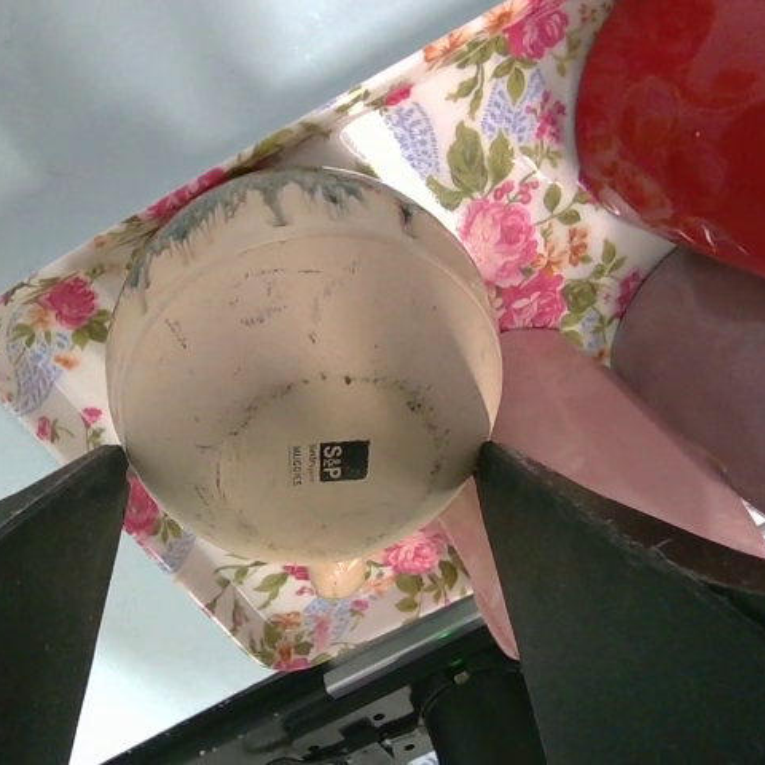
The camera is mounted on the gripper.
Tell me how wide the cream mug seen at x=303, y=349 is. In cm, please. Answer in a sentence.
A gripper closing on the cream mug seen at x=303, y=349 needs an opening of about 8.3 cm.
Where along the depth axis is the cream mug seen at x=303, y=349, counting from the camera, in cm? Answer in a sentence.
In this image, the depth of the cream mug seen at x=303, y=349 is roughly 11.7 cm.
Where along the depth axis is the floral tray seen at x=462, y=126, counting from the camera, in cm? Answer in a sentence.
Relative to the camera, the floral tray seen at x=462, y=126 sits at a depth of 18.7 cm.
